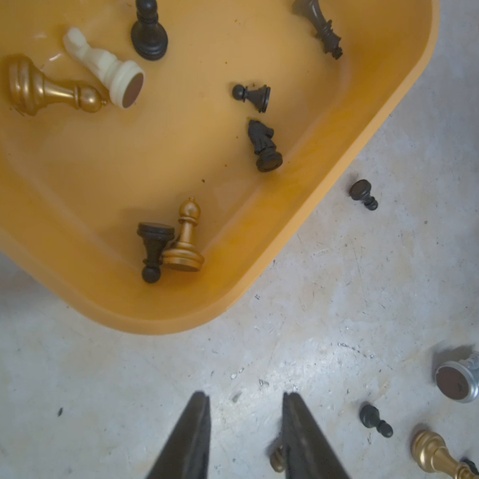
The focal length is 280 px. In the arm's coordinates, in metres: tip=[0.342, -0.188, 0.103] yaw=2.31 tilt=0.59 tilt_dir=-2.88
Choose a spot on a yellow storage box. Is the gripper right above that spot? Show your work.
Yellow storage box: at (71, 220)
Spot straight below the gripper: (194, 329)
Gap right in the picture ≈ -0.071 m
Gap up in the picture ≈ 0.063 m
Picture right, in the arm's axes = (cos(yaw), sin(yaw)) = (cos(2.31), sin(2.31)) = (-0.674, 0.739)
Picture up, in the arm's axes = (-sin(yaw), cos(yaw)) = (-0.739, -0.674)
Move = gap right × picture right + gap up × picture up = -0.071 × (-0.674, 0.739) + 0.063 × (-0.739, -0.674) = (0.001, -0.095) m
Target = tip + move = (0.342, -0.188) + (0.001, -0.095) = (0.343, -0.283) m
Distance to move = √(0.001² + (-0.095)²) = 0.095 m
Lined up (within 0.02 m)? 0.095 ≥ 0.02, so no
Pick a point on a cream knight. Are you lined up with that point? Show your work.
Cream knight: at (105, 64)
Spot straight below the gripper: (194, 329)
Gap right in the picture ≈ -0.051 m
Gap up in the picture ≈ 0.140 m
Picture right, in the arm's axes = (cos(yaw), sin(yaw)) = (cos(2.31), sin(2.31)) = (-0.674, 0.739)
Picture up, in the arm's axes = (-sin(yaw), cos(yaw)) = (-0.739, -0.674)
Move = gap right × picture right + gap up × picture up = -0.051 × (-0.674, 0.739) + 0.140 × (-0.739, -0.674) = (-0.069, -0.132) m
Target = tip + move = (0.342, -0.188) + (-0.069, -0.132) = (0.273, -0.320) m
Distance to move = √((-0.069)² + (-0.132)²) = 0.149 m
Lined up (within 0.02 m)? 0.149 ≥ 0.02, so no
